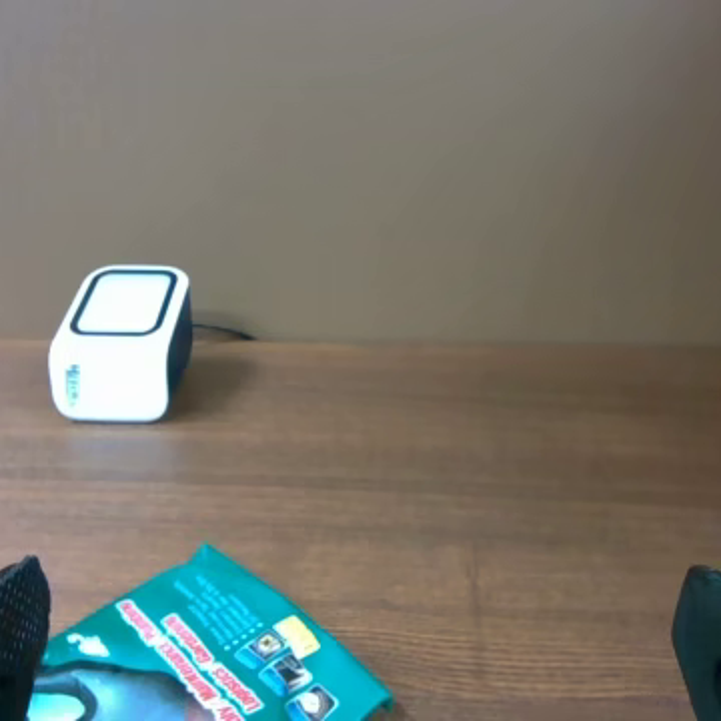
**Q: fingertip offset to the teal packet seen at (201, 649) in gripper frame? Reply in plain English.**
Looks like 7.1 cm to the left, 16.2 cm down and 13.2 cm forward.

